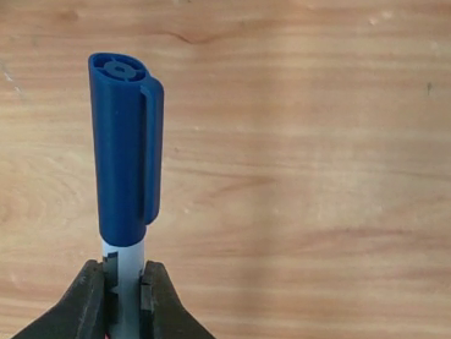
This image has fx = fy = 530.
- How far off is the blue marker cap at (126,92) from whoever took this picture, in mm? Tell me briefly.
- From the viewpoint of this photo, the blue marker cap at (126,92) is 98 mm away.
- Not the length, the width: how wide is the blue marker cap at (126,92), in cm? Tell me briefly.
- The width across the blue marker cap at (126,92) works out to 1.3 cm.
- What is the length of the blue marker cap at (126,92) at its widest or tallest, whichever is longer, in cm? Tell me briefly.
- The object referred to as the blue marker cap at (126,92) is roughly 4.2 cm long.
